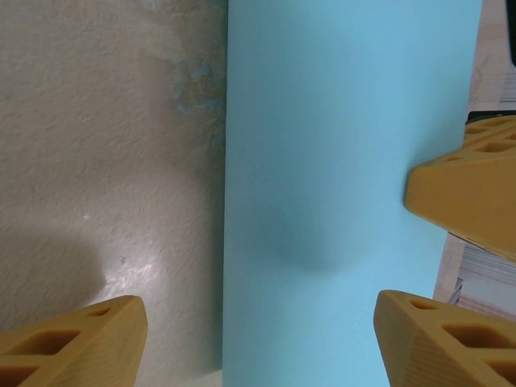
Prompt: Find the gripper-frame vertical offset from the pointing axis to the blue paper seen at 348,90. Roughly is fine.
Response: 6 cm up

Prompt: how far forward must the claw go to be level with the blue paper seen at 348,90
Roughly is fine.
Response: roughly 3 cm

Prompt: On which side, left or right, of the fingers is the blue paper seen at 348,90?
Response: right

